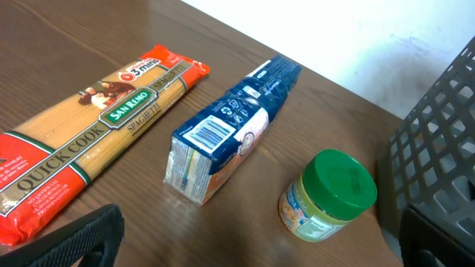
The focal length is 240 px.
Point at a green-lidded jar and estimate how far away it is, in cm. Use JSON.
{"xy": [329, 196], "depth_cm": 21.2}
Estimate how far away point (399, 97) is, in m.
0.536
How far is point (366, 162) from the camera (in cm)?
40.1
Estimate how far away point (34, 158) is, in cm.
19.7
